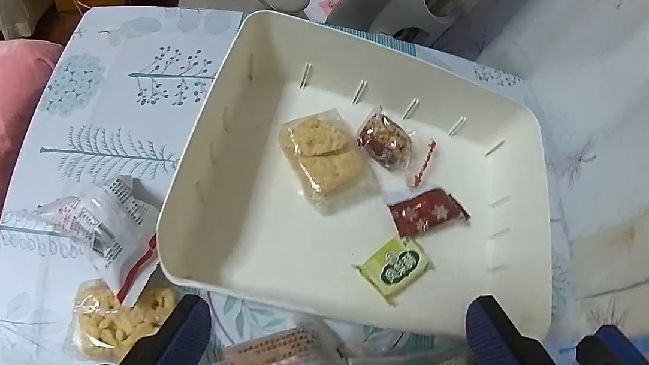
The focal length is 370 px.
Prompt: distance between the puffed snack bag at (114, 325) and the green packet at (394, 264)? Round it.
Response: 24 centimetres

Prompt: Tell me the width of the dark red packet at (426, 210) in the real world. Round it.
Response: 4 centimetres

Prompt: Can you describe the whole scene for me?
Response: A white plastic tray holding several small wrapped snacks sits on a table covered with a plant-patterned cloth. More packaged items lie on the cloth beside and below the tray, and dark gripper fingers show along the bottom edge.

Prompt: how wide would u say the dark nut snack at (383, 142) is
Round it.
Response: 6 centimetres

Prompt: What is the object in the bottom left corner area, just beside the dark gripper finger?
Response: It is a clear packet of pale yellow, crumbly-looking snacks.

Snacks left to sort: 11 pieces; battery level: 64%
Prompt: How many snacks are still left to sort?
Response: 11 pieces

Prompt: Which object, the white tray at (241, 216) or the puffed snack bag at (114, 325), has more distance to the camera?
Response: The white tray

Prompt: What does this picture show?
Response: It shows a robot or hand-held gripper's view of a shallow white container with individually wrapped snacks in it, on a patterned tablecloth.

